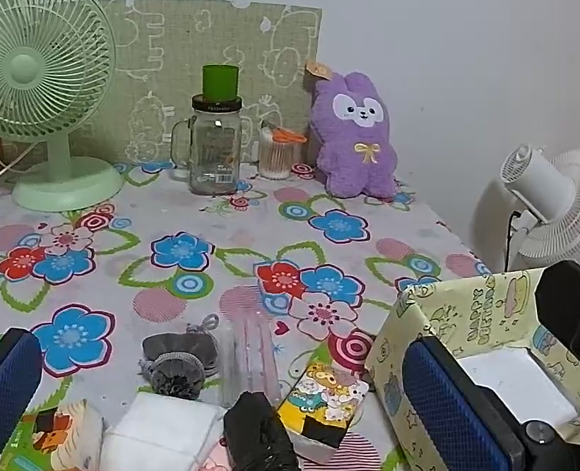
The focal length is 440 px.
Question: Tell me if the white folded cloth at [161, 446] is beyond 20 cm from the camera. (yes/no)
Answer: yes

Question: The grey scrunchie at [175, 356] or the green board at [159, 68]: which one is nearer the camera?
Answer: the grey scrunchie

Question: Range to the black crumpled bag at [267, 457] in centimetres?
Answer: 23.1 cm

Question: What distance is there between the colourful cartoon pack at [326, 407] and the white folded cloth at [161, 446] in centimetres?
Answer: 11.9 cm

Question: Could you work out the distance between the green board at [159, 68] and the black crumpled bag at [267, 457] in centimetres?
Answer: 61.6 cm

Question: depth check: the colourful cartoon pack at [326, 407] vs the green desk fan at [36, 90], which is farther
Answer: the green desk fan

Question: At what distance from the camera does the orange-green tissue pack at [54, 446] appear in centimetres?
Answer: 20.7 cm

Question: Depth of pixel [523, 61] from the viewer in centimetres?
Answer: 80.5 cm

